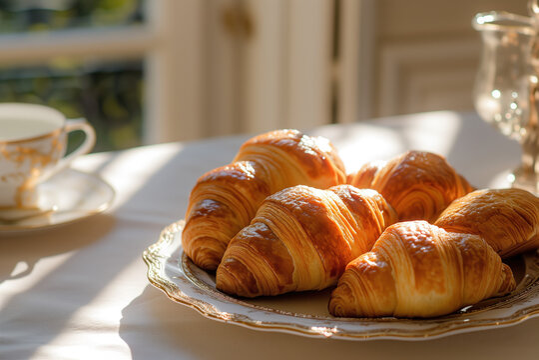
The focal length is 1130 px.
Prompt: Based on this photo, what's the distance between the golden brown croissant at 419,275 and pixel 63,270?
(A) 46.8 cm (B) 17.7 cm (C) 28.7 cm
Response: (C)

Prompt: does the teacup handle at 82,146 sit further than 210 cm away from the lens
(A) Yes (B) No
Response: (B)

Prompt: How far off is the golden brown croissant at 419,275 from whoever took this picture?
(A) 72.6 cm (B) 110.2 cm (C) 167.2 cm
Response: (A)

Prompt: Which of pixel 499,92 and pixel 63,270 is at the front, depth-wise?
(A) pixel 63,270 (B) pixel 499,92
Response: (A)

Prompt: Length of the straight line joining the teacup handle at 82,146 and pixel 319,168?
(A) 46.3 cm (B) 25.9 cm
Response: (B)

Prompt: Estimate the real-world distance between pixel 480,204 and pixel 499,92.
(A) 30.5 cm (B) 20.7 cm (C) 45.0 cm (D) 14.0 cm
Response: (A)

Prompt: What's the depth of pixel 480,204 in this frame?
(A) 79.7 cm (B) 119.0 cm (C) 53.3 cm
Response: (A)

